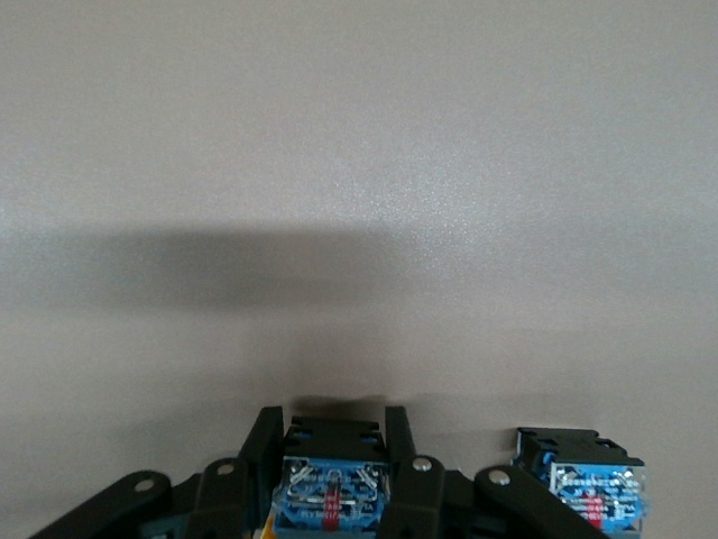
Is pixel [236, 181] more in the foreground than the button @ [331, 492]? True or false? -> false
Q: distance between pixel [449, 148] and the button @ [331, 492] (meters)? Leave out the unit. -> 0.121
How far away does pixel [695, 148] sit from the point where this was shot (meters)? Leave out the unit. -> 0.162
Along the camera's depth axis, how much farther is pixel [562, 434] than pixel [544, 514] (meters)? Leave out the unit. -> 0.070
